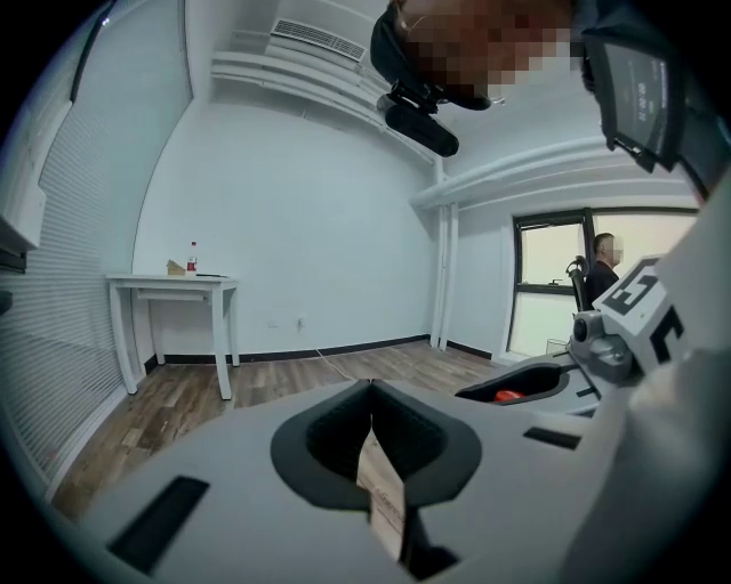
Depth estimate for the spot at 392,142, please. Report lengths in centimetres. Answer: 185.4 centimetres
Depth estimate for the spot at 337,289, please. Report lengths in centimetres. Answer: 164.3 centimetres
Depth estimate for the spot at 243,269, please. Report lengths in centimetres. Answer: 120.0 centimetres
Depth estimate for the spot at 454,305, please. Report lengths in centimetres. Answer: 210.4 centimetres
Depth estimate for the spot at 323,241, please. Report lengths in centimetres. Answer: 153.6 centimetres
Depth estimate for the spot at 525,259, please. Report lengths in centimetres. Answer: 161.6 centimetres
